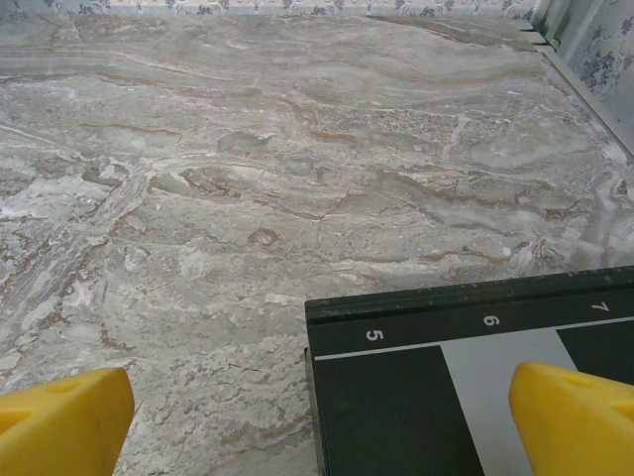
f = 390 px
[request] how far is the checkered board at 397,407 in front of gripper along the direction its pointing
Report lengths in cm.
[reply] 0.9 centimeters
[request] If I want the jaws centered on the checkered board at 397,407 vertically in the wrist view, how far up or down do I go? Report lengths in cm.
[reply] 1.8 centimeters down
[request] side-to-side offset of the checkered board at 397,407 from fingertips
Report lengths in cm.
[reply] 2.2 centimeters right
